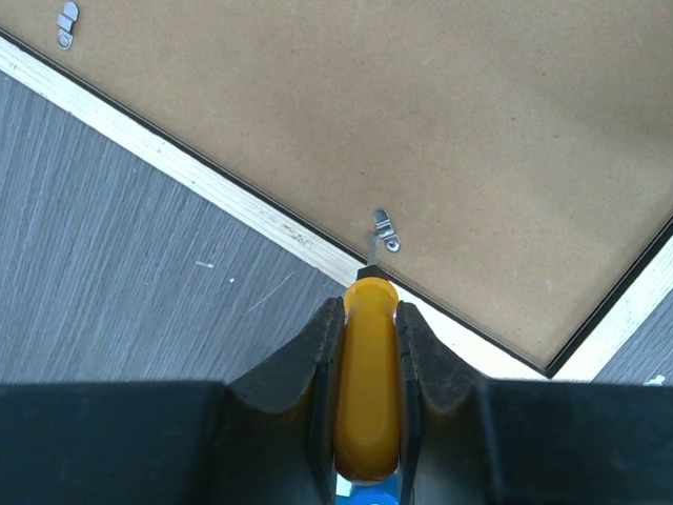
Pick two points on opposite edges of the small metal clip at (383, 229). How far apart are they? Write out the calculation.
Physical size ~ 2.2 cm
Edge pixels: (376, 211), (393, 252)
Size in pixels = sqrt((393 - 376)**2 + (252 - 211)**2) = 44 px
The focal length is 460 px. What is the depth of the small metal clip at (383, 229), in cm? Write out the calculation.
Distance = focal length * physical size / size in pixels = 460 * 2.2 / 44 = 23.0 cm
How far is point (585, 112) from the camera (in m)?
0.194
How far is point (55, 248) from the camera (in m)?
0.268
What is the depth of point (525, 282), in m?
0.218
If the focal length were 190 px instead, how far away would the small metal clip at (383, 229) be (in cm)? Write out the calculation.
Distance = focal length * physical size / size in pixels = 190 * 2.2 / 44 = 9.5 cm
